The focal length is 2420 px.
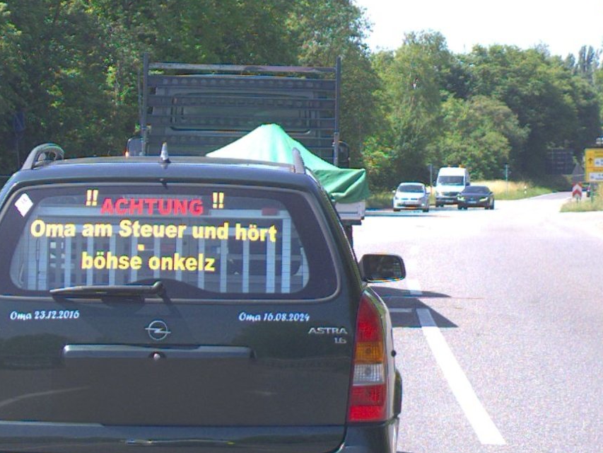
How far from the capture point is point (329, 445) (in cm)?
787

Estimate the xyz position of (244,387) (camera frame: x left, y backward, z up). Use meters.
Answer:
(0.18, -7.87, -0.52)

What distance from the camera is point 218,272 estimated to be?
7.88 m

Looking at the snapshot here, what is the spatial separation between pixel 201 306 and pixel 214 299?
43 cm

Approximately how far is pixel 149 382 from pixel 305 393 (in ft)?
1.66

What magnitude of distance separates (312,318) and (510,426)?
5695 millimetres

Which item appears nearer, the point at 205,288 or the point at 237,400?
the point at 237,400

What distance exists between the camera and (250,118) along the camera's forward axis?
24.9 metres

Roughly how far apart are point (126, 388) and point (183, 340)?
9.7 inches

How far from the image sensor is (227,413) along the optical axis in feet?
25.8

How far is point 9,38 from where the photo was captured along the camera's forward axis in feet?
245

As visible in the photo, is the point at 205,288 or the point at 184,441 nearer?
the point at 184,441

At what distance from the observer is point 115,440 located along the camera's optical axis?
25.8ft

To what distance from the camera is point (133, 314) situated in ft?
25.9

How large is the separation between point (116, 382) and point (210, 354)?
12.6 inches

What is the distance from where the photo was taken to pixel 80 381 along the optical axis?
7.81 m

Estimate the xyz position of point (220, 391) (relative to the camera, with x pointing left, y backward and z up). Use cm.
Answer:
(26, -793, -54)

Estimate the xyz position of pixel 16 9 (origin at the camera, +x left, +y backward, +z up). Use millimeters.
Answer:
(8725, -74131, 6589)

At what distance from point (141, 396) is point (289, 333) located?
521 millimetres

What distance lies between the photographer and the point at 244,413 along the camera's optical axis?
788 centimetres
